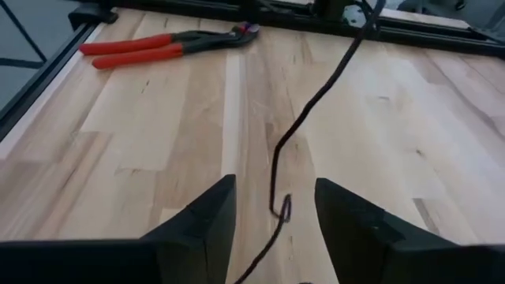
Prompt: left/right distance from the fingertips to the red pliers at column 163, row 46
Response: 13.1 centimeters left.

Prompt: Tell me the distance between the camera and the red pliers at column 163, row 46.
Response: 33.8 centimeters.

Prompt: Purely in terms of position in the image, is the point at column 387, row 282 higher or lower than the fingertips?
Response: Lower.

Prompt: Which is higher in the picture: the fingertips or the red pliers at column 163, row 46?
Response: The red pliers at column 163, row 46.

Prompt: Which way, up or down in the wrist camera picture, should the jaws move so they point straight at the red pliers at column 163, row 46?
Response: Up.

